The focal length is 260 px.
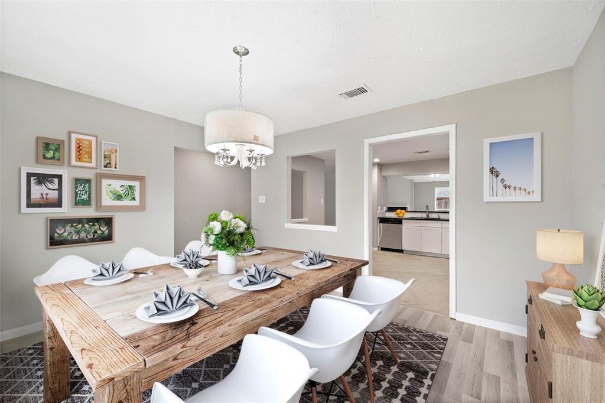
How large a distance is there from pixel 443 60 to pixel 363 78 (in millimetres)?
695

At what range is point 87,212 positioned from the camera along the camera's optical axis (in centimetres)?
297

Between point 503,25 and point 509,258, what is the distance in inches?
82.0

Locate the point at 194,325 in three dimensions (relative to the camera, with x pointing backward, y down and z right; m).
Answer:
(-1.16, 0.55, -0.48)

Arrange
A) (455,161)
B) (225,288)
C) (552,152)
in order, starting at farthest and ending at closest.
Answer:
(455,161)
(552,152)
(225,288)

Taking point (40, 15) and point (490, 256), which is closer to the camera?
point (40, 15)

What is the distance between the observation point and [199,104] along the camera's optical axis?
3.26 meters

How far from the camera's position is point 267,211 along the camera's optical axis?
4.77 m

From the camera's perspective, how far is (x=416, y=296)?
142 inches

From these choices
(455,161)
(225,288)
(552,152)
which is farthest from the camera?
(455,161)

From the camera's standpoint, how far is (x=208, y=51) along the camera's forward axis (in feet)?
6.98

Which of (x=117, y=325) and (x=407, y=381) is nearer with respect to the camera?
(x=117, y=325)

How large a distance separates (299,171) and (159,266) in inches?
204

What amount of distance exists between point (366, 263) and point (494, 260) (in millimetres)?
1430

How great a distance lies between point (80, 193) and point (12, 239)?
0.68 m

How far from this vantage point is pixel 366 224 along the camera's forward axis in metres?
3.62

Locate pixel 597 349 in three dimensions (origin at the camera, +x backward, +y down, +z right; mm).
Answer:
(-1092, 613, 1223)

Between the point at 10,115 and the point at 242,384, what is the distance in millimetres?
3216

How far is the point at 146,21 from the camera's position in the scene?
1.79m

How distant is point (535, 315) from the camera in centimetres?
162

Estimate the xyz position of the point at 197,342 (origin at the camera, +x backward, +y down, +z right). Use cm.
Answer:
(-108, 57, -43)

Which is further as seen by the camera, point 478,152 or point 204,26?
point 478,152

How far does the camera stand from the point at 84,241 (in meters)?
2.94
